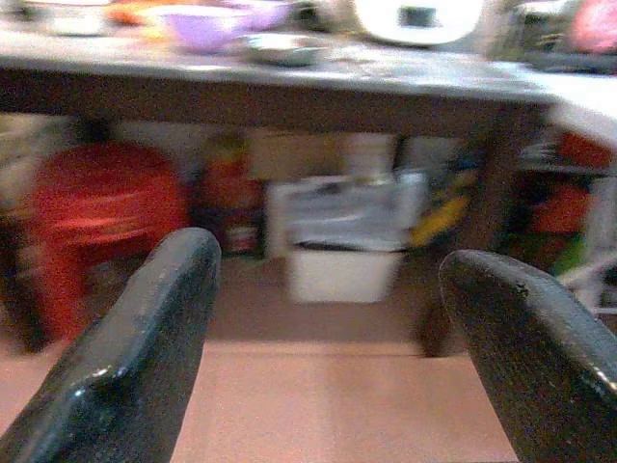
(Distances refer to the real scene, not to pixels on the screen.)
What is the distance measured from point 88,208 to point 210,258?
83.0cm

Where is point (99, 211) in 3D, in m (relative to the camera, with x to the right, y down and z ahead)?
(-0.436, -0.039, 0.801)

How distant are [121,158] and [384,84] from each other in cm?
61.9

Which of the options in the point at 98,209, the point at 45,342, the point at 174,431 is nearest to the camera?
the point at 174,431

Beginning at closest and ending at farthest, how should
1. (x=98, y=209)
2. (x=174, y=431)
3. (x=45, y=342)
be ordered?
1. (x=174, y=431)
2. (x=98, y=209)
3. (x=45, y=342)

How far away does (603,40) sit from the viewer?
2.857ft

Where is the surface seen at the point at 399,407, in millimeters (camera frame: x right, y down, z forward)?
(206, 418, 925)

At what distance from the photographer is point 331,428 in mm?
871

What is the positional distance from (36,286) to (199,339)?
3.464ft

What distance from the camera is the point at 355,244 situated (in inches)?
41.50

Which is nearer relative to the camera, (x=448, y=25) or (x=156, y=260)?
(x=156, y=260)

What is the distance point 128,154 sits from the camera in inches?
35.74

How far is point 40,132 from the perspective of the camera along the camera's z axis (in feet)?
3.35

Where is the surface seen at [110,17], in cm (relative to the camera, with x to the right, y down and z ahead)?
(-46.5, -49.0, 89.6)

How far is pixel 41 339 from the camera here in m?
0.97

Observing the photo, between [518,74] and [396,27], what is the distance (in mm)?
298

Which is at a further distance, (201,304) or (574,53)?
(574,53)

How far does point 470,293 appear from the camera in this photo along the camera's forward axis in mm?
91

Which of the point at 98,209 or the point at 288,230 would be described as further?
the point at 288,230

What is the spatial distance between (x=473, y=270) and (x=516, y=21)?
4.002 feet

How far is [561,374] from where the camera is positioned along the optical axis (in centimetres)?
6.2

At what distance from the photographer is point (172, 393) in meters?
0.07

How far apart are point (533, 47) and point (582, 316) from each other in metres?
1.17
